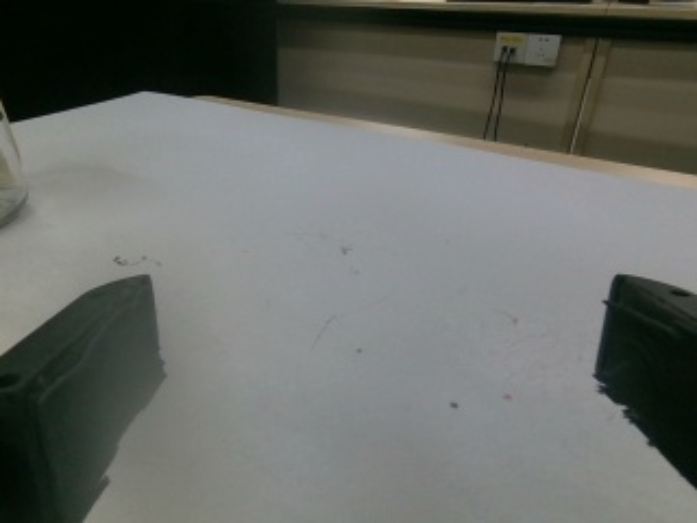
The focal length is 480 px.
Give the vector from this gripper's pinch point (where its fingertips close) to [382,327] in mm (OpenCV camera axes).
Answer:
(10, 24, 109)

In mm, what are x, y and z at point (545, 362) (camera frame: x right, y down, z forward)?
(84, 43, 203)

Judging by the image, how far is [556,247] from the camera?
0.953ft

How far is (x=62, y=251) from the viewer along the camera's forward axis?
276mm

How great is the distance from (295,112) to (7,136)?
0.40 meters

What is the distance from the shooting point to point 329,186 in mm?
366

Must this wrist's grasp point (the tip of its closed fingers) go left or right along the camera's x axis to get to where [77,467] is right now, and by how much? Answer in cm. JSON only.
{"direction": "left", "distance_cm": 4.3}

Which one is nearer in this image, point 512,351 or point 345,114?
point 512,351

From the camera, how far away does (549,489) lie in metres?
0.15

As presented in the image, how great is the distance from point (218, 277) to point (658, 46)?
1.42 metres

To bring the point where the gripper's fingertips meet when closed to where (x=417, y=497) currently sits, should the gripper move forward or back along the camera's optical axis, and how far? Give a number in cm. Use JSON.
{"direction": "forward", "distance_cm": 3.7}

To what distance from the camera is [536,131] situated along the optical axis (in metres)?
1.44

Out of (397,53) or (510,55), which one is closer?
(510,55)

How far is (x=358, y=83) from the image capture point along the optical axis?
1.59 metres

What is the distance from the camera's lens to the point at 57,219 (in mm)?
313

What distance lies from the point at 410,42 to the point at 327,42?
0.947 feet

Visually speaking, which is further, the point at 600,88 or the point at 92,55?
the point at 600,88

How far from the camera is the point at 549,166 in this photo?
0.41 m

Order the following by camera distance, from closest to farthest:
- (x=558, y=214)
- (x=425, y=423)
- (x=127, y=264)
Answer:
1. (x=425, y=423)
2. (x=127, y=264)
3. (x=558, y=214)

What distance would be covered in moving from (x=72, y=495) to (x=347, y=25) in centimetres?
166.7

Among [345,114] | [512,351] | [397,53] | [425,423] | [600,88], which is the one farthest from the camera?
[345,114]

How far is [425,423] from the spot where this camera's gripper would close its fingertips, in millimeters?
84

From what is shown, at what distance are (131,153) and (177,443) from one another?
339 millimetres

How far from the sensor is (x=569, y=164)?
0.47 metres

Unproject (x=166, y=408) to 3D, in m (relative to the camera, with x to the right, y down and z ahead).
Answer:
(-0.069, 0.056, 0.178)

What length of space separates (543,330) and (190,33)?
1278 millimetres

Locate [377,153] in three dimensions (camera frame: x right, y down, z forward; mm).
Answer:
(26, -98, 433)
